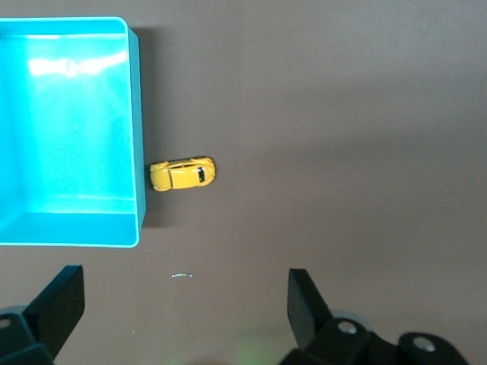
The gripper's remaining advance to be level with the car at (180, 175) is 39.4 cm.
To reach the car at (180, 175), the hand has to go left.
